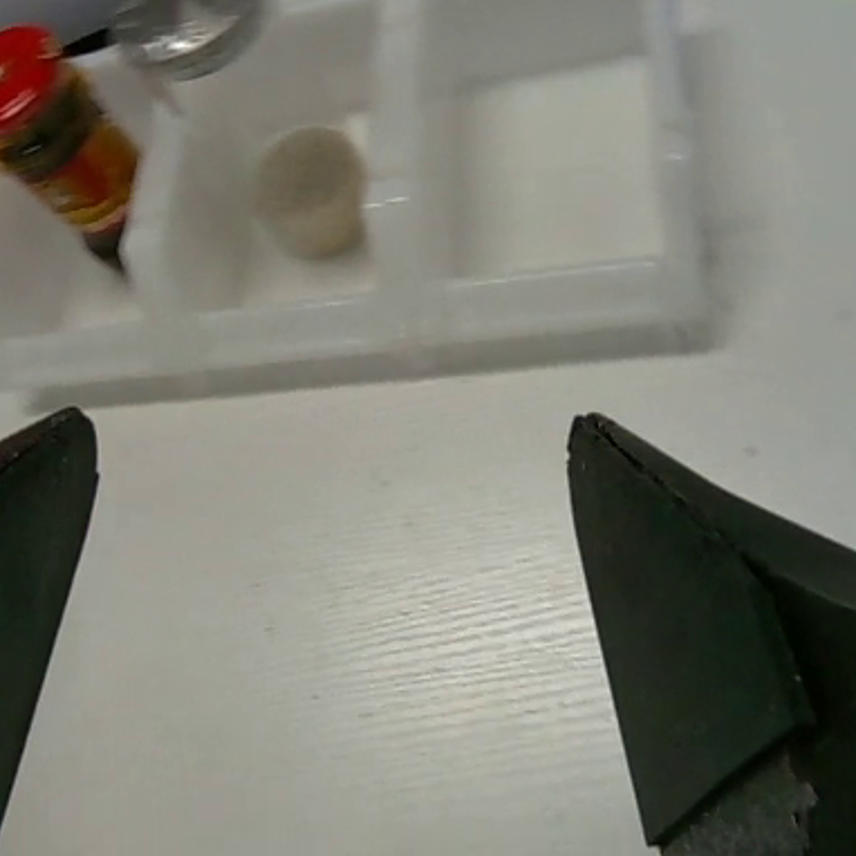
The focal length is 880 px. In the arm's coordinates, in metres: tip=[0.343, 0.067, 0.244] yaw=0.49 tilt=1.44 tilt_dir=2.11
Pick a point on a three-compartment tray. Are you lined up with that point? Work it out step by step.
Three-compartment tray: pixel (505, 86)
Spot straight below the gripper: (573, 669)
Offset right in the image ≈ 0.000 m
Offset up in the image ≈ 0.297 m
Image right, in the arm's axes = (cos(yaw), sin(yaw)) = (cos(0.49), sin(0.49)) = (0.882, 0.471)
Image up, in the arm's axes = (-sin(yaw), cos(yaw)) = (-0.471, 0.882)
Move = offset right × image right + offset up × image up = 0.000 × (0.882, 0.471) + 0.297 × (-0.471, 0.882) = (-0.140, 0.262) m
Goal = tip + move = (0.343, 0.067) + (-0.140, 0.262) = (0.203, 0.329) m
Distance to move = √((-0.140)² + 0.262²) = 0.297 m
Lined up (within 0.02 m)? 0.297 ≥ 0.02, so no
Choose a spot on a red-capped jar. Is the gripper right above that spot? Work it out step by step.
Red-capped jar: pixel (16, 99)
Spot straight below the gripper: (573, 669)
Offset right in the image ≈ -0.197 m
Offset up in the image ≈ 0.233 m
Image right, in the arm's axes = (cos(yaw), sin(yaw)) = (cos(0.49), sin(0.49)) = (0.882, 0.471)
Image up, in the arm's axes = (-sin(yaw), cos(yaw)) = (-0.471, 0.882)
Move = offset right × image right + offset up × image up = -0.197 × (0.882, 0.471) + 0.233 × (-0.471, 0.882) = (-0.283, 0.113) m
Goal = tip + move = (0.343, 0.067) + (-0.283, 0.113) = (0.060, 0.180) m
Distance to move = √((-0.283)² + 0.113²) = 0.305 m
Lined up (within 0.02 m)? 0.305 ≥ 0.02, so no
